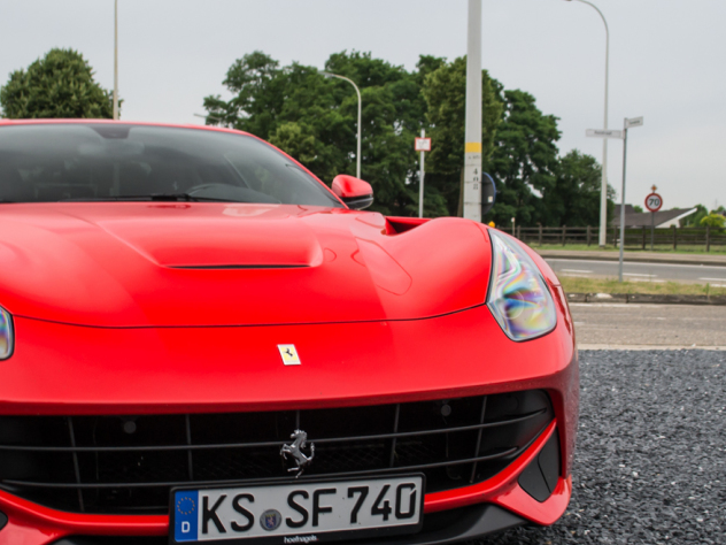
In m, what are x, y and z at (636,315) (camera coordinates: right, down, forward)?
(2.81, 0.45, 9.87)

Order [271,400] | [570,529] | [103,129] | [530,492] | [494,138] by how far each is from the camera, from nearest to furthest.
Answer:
[271,400] → [530,492] → [570,529] → [103,129] → [494,138]

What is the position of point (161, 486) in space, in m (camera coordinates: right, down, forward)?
(-0.38, 0.41, 1.78)

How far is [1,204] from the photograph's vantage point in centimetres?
277

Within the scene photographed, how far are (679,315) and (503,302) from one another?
27.4 ft

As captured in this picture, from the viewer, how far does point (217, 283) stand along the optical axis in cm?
202

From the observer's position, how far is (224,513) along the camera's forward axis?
1.79m

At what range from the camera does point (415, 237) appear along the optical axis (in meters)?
2.55

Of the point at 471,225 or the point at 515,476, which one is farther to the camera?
the point at 471,225

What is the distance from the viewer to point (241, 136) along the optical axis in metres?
3.65

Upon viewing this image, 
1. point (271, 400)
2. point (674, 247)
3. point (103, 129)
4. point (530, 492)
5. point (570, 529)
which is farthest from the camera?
point (674, 247)

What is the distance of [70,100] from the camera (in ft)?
110

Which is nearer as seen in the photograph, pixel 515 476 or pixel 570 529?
pixel 515 476

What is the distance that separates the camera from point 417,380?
1.87m

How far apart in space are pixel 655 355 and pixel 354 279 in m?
4.17

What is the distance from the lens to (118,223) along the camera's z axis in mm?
2341

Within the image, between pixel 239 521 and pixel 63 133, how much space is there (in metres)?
1.93

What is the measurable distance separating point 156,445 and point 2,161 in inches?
63.9

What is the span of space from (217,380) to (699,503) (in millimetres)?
1664

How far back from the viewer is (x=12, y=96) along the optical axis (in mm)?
35732

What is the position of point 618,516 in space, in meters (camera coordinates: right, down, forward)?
(0.70, 0.67, 2.63)

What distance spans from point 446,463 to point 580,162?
75.2 metres
